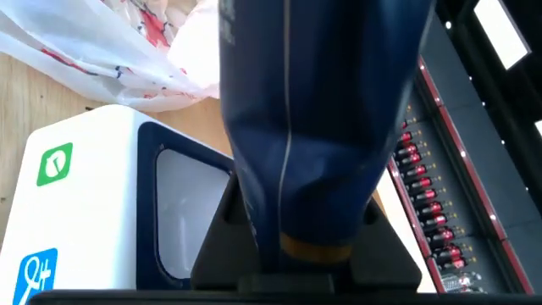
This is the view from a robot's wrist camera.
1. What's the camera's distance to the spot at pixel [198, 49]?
308 mm.
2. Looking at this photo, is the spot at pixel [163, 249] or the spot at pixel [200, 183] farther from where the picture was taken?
The spot at pixel [200, 183].
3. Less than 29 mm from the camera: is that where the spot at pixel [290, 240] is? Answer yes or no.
No.
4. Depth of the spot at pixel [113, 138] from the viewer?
125 mm.
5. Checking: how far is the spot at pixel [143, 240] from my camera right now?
114 mm.
